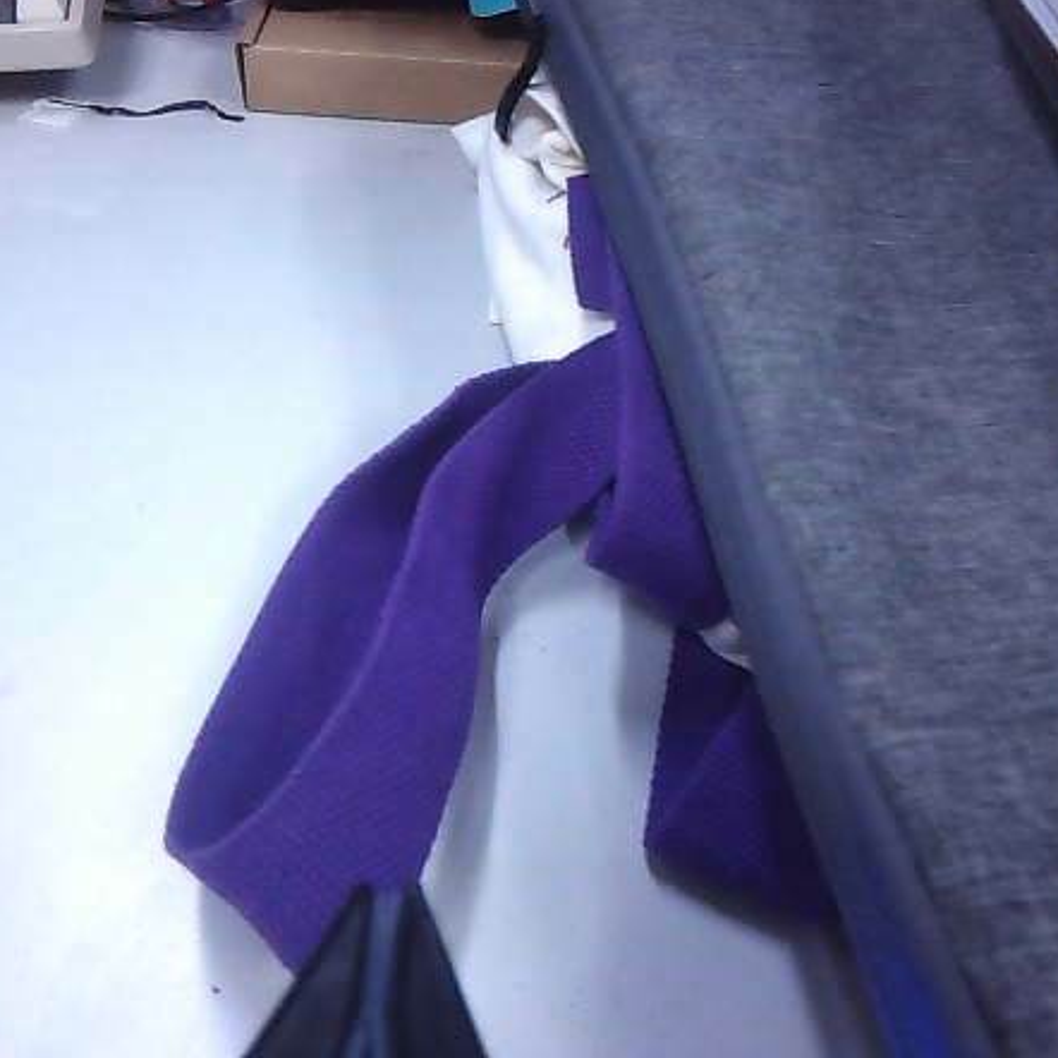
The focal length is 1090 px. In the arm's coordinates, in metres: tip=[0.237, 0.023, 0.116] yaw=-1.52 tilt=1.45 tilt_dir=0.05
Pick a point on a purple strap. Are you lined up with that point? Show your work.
Purple strap: pixel (400, 628)
Spot straight below the gripper: below the picture
Offset right in the picture: about -0.008 m
Offset up in the picture: about 0.099 m
Picture right, in the arm's axes = (cos(yaw), sin(yaw)) = (cos(-1.52), sin(-1.52)) = (0.051, -0.999)
Picture up, in the arm's axes = (-sin(yaw), cos(yaw)) = (0.999, 0.051)
Move = offset right * picture right + offset up * picture up = -0.008 * (0.051, -0.999) + 0.099 * (0.999, 0.051) = (0.098, 0.013) m
Target = tip + move = (0.237, 0.023) + (0.098, 0.013) = (0.335, 0.036) m
Distance to move = sqrt(0.098^2 + 0.013^2) = 0.099 m
Lined up (within 0.02 m)? 0.099 >= 0.02, so no
